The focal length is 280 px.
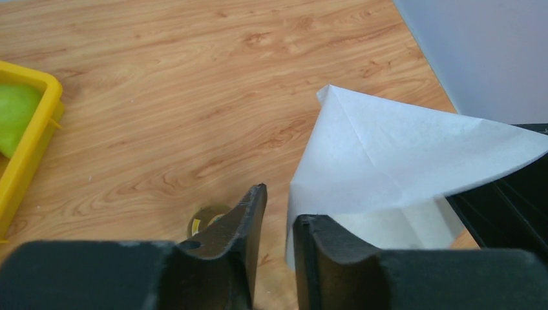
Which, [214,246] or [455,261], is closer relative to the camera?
[455,261]

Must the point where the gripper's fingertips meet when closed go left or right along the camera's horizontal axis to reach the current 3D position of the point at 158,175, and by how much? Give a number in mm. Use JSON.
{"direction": "left", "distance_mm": 172}

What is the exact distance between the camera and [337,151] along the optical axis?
0.475 ft

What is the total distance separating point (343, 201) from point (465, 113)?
68.2 cm

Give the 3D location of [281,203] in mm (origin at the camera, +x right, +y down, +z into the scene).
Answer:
(4, 73, 440)

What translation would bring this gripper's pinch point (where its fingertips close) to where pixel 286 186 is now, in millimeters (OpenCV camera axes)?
(13, 29, 300)

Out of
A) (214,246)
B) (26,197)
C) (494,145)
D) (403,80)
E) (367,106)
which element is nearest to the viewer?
(214,246)

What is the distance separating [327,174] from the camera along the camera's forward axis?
0.463 ft

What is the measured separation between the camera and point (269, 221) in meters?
0.427

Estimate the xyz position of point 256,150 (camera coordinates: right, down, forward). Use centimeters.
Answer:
(-3.7, -1.1, 45.1)

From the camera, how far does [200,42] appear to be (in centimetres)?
47.4

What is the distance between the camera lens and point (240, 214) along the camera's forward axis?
10.0cm

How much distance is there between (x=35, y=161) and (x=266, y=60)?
14.54 inches

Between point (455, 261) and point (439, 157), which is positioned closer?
point (455, 261)

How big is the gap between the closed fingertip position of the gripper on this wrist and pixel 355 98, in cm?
6.5

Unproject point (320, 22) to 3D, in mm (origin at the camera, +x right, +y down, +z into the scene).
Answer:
(82, -272, 559)

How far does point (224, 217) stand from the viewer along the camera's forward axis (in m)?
0.098

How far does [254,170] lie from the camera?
1.450ft

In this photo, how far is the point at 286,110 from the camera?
0.485 m

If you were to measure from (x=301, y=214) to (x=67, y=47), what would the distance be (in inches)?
19.03

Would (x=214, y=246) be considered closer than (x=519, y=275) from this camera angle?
No

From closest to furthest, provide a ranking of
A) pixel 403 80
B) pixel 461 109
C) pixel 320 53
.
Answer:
pixel 320 53 → pixel 403 80 → pixel 461 109

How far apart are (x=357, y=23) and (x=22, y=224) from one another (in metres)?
0.652

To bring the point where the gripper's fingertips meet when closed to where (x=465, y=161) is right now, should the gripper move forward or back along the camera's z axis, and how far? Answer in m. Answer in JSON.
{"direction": "back", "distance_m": 0.029}

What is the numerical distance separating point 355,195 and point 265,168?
32.5cm

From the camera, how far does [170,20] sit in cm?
46.9

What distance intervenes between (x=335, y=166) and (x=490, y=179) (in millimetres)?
66
